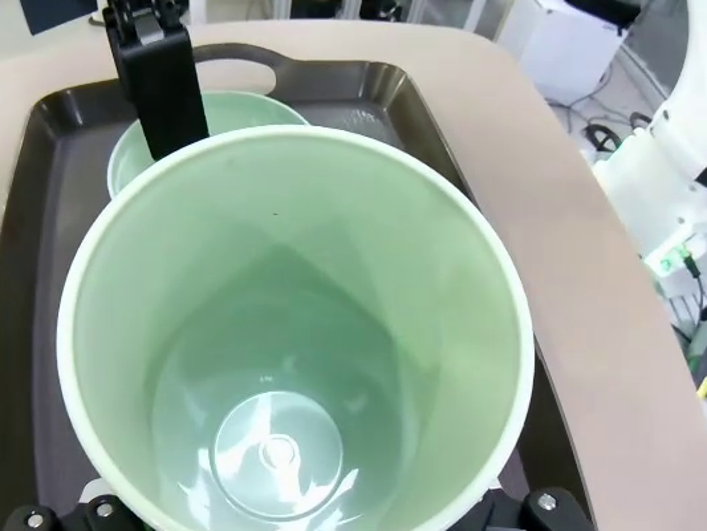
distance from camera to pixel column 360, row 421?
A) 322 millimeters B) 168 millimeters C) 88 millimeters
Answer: B) 168 millimeters
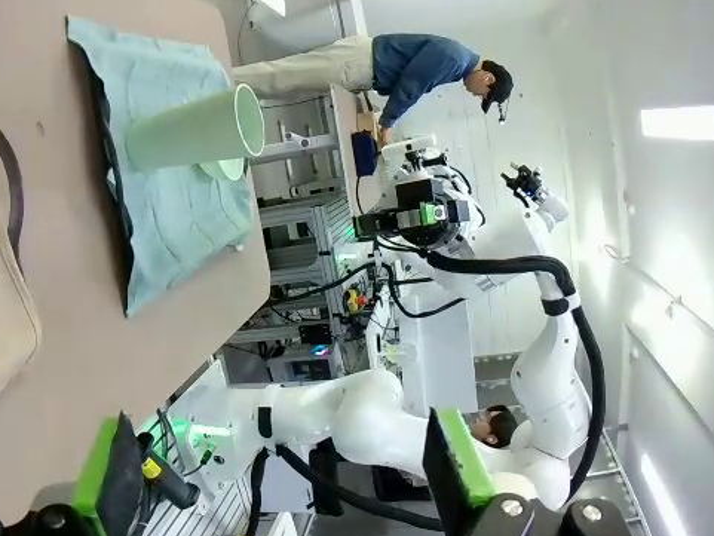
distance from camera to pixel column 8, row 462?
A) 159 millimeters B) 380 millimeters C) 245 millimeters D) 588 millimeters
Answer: B) 380 millimeters
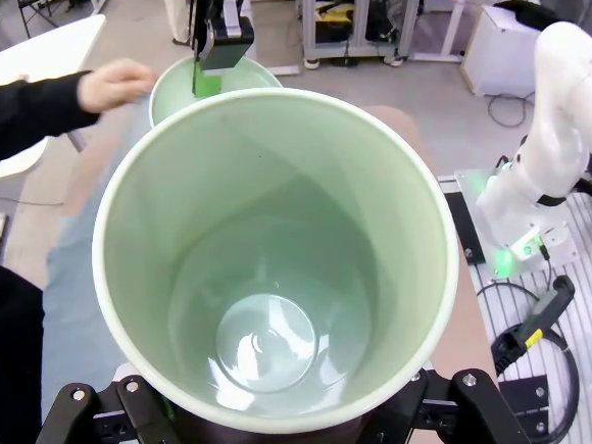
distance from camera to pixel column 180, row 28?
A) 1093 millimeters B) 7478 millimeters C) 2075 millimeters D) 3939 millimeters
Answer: C) 2075 millimeters
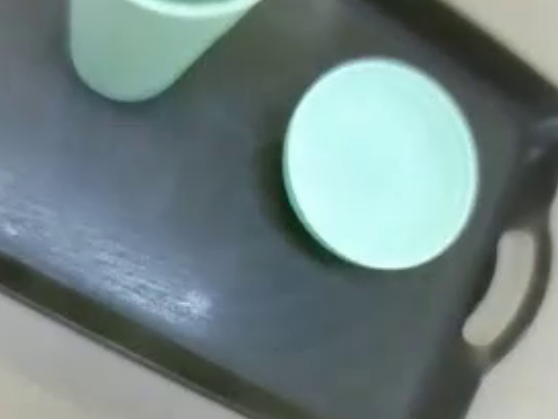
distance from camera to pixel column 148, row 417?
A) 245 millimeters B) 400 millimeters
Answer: B) 400 millimeters
